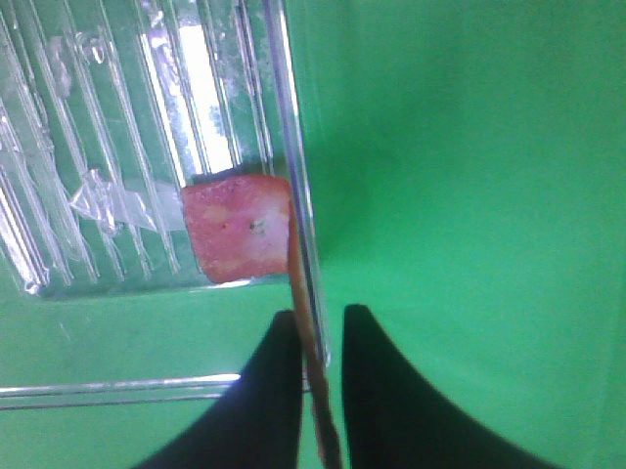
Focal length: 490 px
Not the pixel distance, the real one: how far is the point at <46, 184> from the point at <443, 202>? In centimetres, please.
Measured in 3D, the distance from the point at <46, 184> to the point at <443, 202> is 14.8 centimetres.

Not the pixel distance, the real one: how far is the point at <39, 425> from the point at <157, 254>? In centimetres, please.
Measured in 3D, the distance from the point at <39, 425> to the point at <157, 254> is 12.5 centimetres.

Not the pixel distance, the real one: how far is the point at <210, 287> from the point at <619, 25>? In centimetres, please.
Measured in 3D, the distance from the point at <210, 287> to the point at <619, 25> is 17.0 centimetres.

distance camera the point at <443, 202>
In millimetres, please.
Looking through the camera, the point at <443, 202> is about 180 millimetres away.

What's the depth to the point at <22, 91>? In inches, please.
Looking through the camera, the point at <22, 91> is about 6.7 inches away.

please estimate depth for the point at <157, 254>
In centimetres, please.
The z-distance from the camera to the point at <157, 254> is 19.5 centimetres.

